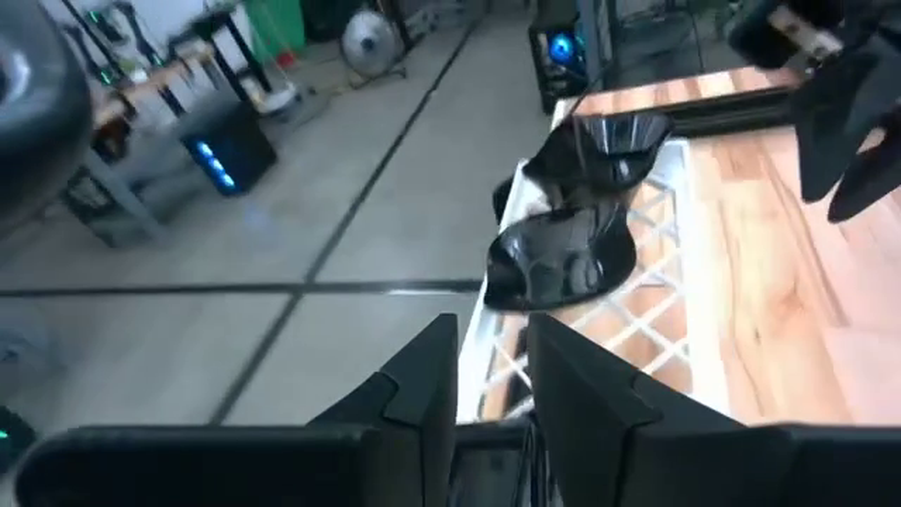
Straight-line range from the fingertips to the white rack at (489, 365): 18 cm.
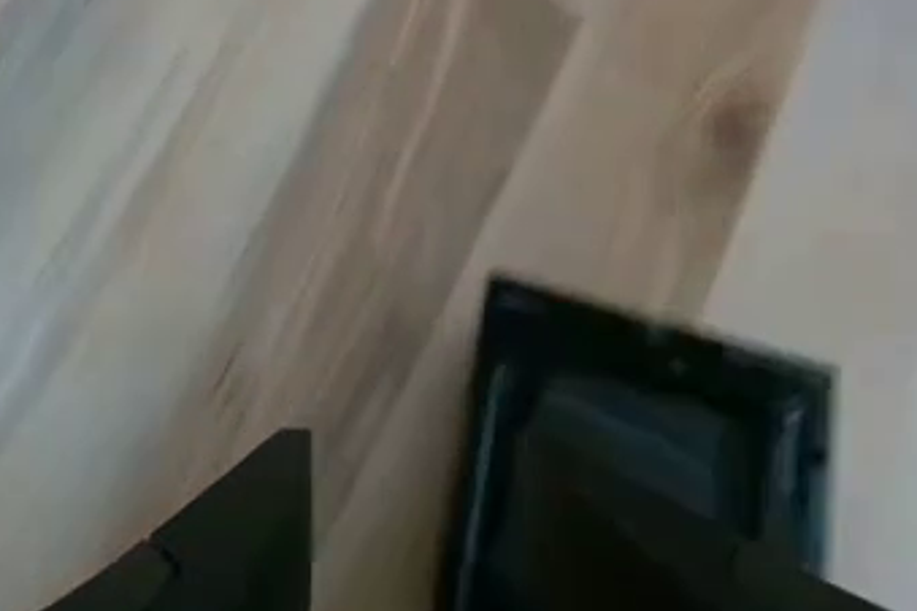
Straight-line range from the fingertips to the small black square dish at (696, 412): 6 cm.
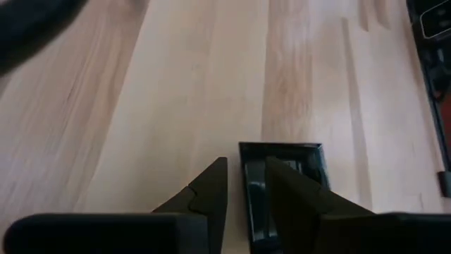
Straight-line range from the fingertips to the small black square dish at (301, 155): 5 cm.
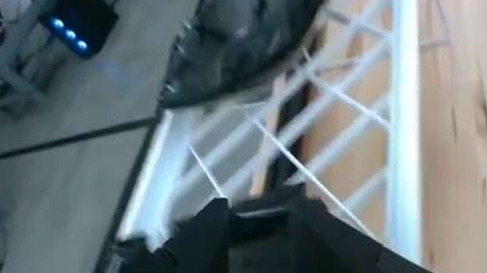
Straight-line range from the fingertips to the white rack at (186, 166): 11 cm.
